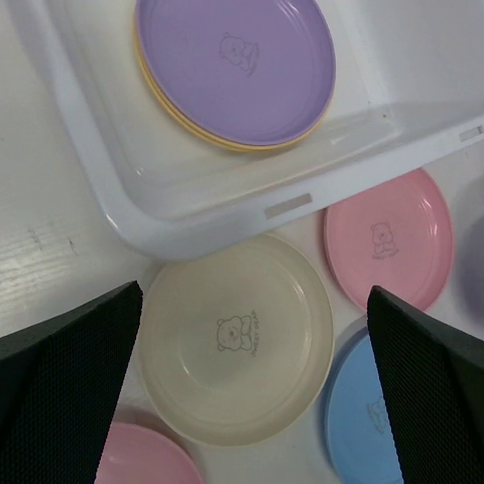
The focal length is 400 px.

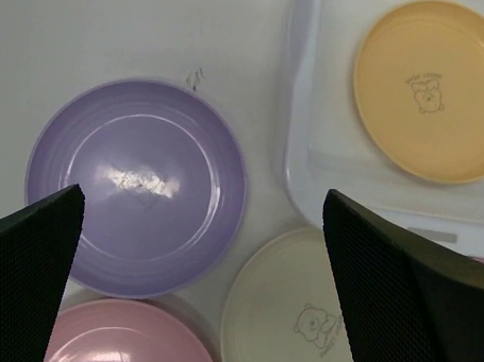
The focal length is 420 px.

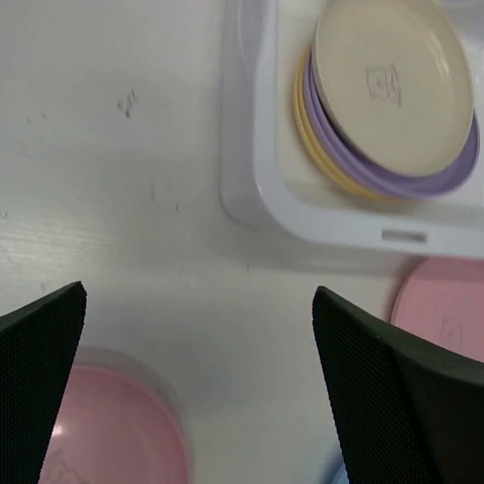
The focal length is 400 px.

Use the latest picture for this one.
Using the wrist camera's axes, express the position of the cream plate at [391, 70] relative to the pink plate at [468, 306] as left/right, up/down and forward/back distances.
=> left 11.4 centimetres, up 24.3 centimetres, back 5.9 centimetres
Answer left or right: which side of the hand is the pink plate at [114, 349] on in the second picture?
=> left
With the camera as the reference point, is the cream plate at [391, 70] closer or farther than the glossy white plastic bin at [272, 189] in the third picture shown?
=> farther
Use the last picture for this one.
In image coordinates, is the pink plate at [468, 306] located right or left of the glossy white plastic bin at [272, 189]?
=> right
